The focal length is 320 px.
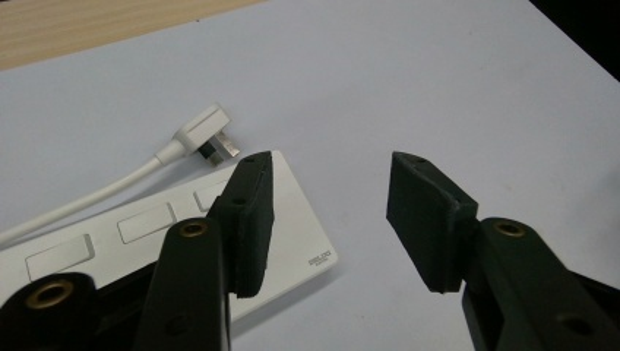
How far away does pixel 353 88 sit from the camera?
0.931ft

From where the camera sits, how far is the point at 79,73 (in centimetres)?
24.0

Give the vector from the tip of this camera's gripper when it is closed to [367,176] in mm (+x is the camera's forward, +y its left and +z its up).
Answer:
(135, -35, 7)

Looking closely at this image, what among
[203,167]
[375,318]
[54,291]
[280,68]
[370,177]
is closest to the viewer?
[54,291]

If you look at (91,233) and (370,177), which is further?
(370,177)

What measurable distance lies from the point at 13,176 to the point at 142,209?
96 millimetres

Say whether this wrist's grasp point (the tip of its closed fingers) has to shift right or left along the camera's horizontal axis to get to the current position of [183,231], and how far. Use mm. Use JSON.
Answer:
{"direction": "left", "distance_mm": 38}

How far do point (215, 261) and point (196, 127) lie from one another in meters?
0.16

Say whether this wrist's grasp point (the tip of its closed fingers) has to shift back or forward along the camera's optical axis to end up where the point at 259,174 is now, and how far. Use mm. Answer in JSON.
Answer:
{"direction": "back", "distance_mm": 20}

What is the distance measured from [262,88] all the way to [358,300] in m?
0.18

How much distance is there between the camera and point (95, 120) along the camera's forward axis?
22.7 cm

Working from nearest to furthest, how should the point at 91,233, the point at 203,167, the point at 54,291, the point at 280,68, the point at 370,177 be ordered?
the point at 54,291, the point at 91,233, the point at 203,167, the point at 370,177, the point at 280,68

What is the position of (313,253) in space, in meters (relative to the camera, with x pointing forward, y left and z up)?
(0.192, -0.002, -0.047)

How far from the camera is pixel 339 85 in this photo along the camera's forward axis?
0.927 feet

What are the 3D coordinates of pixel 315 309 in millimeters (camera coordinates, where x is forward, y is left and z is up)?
(201, -3, -85)

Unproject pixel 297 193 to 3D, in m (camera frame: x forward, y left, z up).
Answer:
(0.205, 0.008, -0.012)

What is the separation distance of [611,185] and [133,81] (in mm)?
435

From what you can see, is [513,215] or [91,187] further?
[513,215]

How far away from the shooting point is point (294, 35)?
11.71 inches

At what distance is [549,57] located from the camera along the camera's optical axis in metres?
0.36

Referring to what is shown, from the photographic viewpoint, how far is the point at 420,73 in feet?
1.01

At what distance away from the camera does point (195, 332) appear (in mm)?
48

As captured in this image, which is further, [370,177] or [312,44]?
[312,44]

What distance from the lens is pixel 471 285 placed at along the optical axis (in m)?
0.08

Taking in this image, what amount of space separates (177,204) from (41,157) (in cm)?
10.6

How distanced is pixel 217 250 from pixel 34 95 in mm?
251

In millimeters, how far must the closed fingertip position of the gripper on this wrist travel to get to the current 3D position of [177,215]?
115
